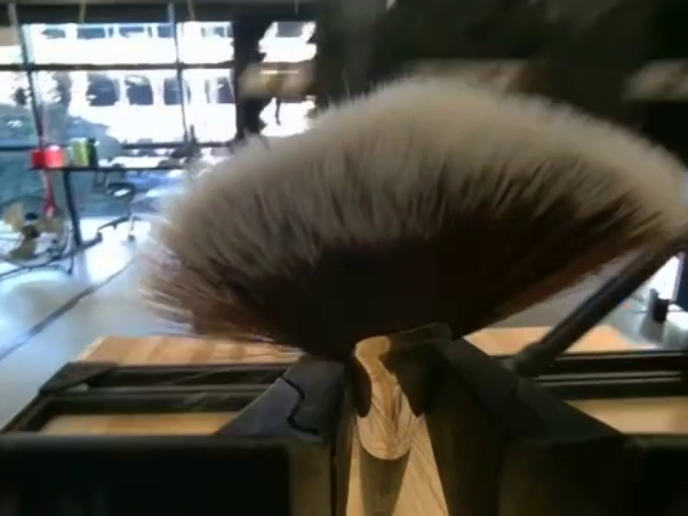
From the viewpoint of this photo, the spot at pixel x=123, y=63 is 379.0 centimeters away.
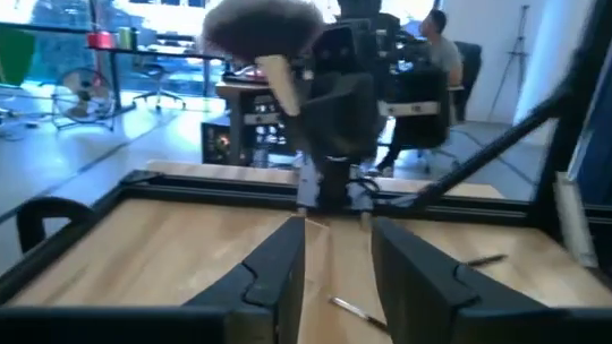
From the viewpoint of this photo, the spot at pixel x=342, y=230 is 58.6 centimeters away.
